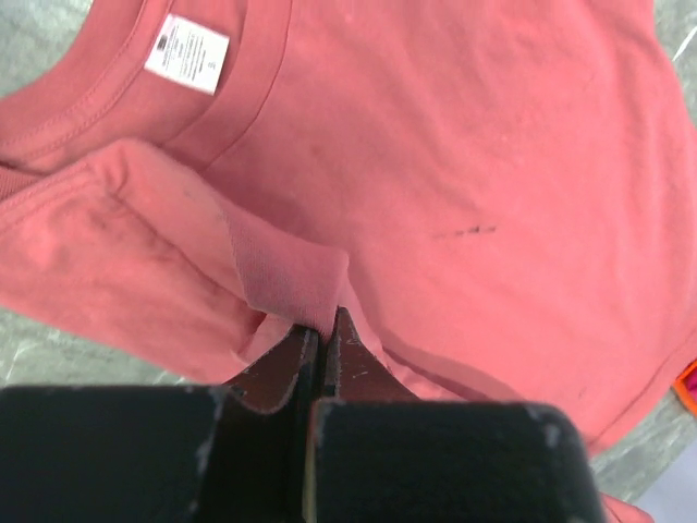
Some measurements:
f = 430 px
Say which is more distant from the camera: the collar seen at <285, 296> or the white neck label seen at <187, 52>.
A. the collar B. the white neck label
B
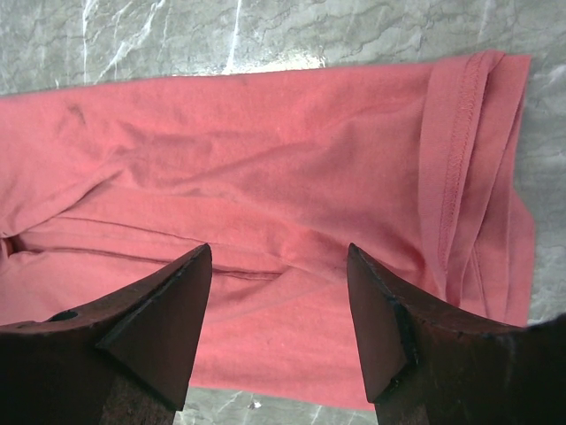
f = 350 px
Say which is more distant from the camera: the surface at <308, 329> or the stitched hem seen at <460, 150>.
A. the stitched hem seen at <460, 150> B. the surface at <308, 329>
B
